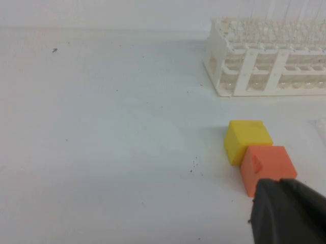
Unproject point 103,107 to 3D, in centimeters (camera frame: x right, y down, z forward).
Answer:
(-7.1, -2.0, 36.7)

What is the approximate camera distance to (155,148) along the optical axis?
31.6 cm

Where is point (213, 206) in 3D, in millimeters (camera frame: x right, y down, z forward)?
(42, 69, 262)

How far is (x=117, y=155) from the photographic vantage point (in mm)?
307

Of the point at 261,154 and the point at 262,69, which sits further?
the point at 262,69

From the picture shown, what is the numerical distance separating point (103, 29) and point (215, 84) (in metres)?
0.240

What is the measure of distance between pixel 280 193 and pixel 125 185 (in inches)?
7.70

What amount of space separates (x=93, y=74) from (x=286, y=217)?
374mm

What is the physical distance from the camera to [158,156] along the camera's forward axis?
30.8 centimetres

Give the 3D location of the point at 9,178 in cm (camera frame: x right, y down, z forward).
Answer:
(-13.7, 4.8, 27.9)

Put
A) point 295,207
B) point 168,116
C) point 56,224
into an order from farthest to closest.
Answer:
point 168,116 → point 56,224 → point 295,207

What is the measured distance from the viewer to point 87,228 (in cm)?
24.4

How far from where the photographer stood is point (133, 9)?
51.3cm

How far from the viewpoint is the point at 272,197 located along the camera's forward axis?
96 millimetres

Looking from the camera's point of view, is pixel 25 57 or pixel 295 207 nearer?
pixel 295 207

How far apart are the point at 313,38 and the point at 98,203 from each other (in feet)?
1.294

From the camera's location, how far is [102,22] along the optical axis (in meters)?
0.523

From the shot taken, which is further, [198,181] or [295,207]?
[198,181]

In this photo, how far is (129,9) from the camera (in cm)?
51.3

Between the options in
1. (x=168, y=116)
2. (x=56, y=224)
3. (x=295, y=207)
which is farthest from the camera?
(x=168, y=116)

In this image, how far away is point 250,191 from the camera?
268 millimetres

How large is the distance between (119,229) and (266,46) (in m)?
0.265

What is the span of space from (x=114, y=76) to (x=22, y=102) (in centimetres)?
11.9
